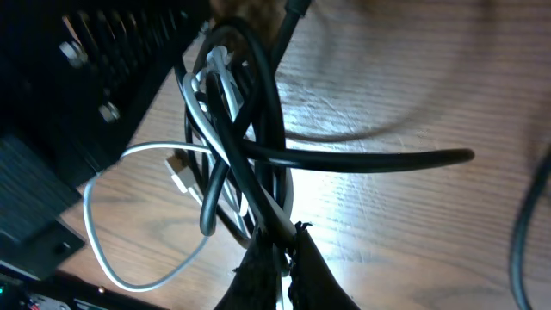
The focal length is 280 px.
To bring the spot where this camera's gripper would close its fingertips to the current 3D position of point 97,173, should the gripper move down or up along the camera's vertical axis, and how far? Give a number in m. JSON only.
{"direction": "up", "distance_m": 0.028}

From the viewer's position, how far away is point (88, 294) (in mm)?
366

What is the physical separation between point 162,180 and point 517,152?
22.3 cm

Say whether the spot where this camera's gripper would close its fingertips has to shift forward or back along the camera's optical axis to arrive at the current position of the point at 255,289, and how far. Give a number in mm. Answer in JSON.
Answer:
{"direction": "back", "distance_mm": 34}

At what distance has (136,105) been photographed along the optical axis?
0.329 feet

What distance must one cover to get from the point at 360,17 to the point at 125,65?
0.320 feet

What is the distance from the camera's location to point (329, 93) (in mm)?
145

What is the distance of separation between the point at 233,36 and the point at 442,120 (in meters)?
0.112

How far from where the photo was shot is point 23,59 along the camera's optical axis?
0.219 ft

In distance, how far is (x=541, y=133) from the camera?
129mm

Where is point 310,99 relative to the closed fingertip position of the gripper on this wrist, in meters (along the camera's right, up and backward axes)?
(0.020, 0.064, -0.054)

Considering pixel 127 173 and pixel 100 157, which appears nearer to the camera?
pixel 100 157

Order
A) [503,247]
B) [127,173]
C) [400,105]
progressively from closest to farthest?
[400,105] → [503,247] → [127,173]

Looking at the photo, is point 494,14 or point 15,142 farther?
point 494,14

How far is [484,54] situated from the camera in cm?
11.8

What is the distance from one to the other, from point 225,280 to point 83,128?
233mm

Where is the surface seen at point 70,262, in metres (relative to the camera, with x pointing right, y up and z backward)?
(-0.260, -0.139, -0.355)

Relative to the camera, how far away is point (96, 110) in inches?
3.42

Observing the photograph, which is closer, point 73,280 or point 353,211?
point 353,211

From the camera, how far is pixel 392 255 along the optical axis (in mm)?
198

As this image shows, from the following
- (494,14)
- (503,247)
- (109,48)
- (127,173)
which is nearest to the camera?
(109,48)

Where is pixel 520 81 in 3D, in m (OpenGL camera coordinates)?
(0.107, 0.031, -0.119)

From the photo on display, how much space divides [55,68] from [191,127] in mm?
105

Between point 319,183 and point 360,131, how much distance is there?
0.045 m

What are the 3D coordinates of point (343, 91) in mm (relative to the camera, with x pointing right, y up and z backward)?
(36, 32, -142)

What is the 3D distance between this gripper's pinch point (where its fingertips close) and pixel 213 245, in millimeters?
169

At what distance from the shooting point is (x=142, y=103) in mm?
103
